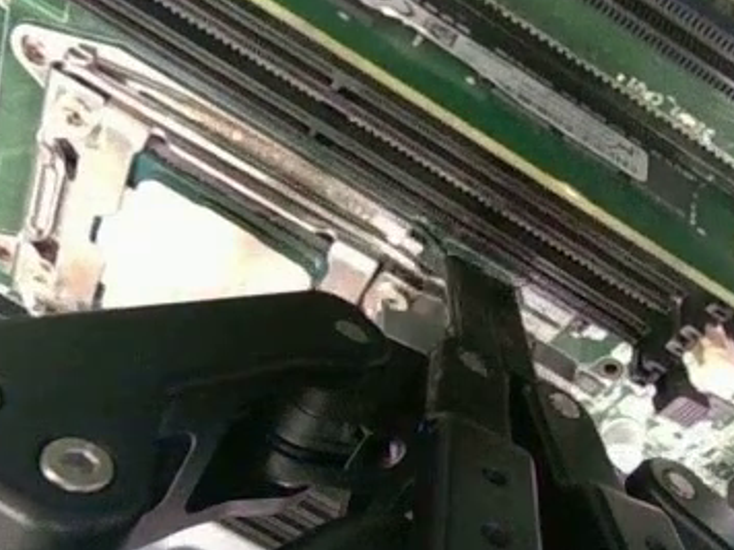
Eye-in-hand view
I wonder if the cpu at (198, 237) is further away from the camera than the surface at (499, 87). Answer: Yes.
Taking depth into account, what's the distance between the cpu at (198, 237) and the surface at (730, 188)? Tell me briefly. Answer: Close to 100 mm.
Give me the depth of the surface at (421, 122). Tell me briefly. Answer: Roughly 143 mm.
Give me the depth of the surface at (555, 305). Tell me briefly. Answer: 160 mm.
